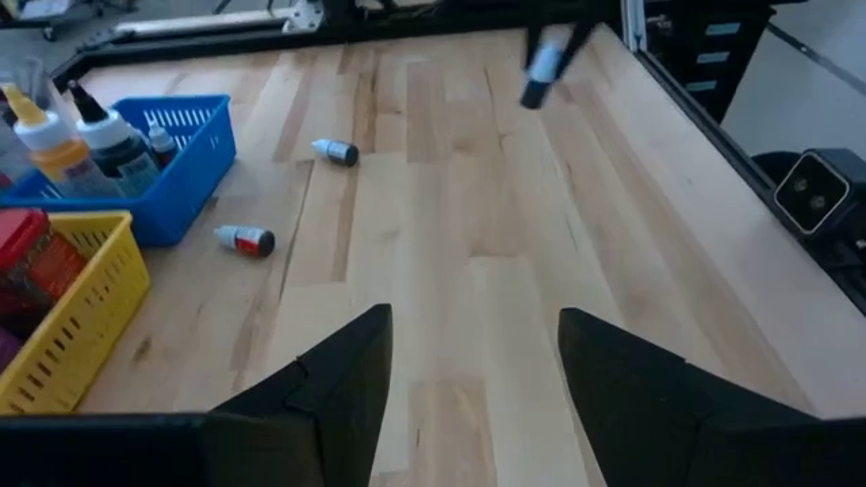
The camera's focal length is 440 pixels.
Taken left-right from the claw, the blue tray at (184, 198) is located 21 cm to the left.
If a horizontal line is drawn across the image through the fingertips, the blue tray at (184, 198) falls above it.
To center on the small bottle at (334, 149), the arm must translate left.
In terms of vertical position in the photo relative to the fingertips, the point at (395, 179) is further up.
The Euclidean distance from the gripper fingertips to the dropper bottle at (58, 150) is 35 cm.
